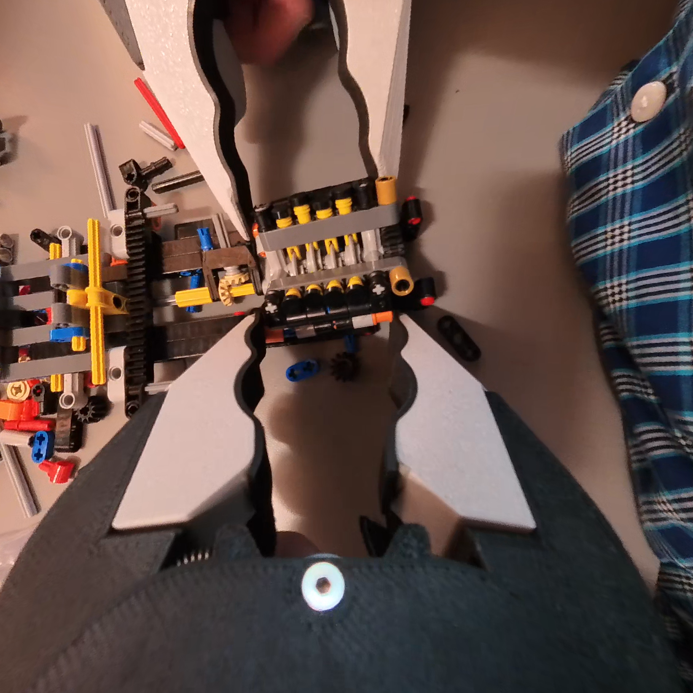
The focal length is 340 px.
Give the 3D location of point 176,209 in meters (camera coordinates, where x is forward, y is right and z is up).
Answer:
(0.150, -0.078, 0.062)

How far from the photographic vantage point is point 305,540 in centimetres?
14.7

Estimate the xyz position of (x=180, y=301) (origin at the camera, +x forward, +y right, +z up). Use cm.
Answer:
(15.0, -7.6, 2.0)

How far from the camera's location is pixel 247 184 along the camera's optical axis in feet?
0.462

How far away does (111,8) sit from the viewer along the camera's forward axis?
102 mm

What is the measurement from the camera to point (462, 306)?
15.5 cm

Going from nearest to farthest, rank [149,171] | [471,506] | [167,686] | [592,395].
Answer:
[167,686] < [471,506] < [592,395] < [149,171]

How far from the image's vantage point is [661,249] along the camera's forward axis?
10.7cm

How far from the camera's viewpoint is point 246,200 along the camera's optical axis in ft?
0.464

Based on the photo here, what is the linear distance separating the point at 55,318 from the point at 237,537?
12.4cm

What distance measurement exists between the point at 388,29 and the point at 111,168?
0.154 meters

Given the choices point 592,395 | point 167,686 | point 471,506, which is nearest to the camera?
point 167,686

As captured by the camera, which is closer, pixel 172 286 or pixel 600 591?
pixel 600 591

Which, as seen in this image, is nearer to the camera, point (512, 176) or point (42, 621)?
point (42, 621)

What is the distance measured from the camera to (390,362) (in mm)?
154

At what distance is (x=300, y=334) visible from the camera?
13.5 cm

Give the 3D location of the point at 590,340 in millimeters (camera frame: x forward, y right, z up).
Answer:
(150, 102, 2)

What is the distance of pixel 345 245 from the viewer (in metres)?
0.140

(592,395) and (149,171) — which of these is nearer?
(592,395)

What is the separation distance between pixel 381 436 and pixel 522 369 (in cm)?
6.7

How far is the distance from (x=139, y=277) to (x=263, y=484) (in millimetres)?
119

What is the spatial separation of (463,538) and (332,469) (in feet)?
0.310

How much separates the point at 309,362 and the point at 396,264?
2.26 inches
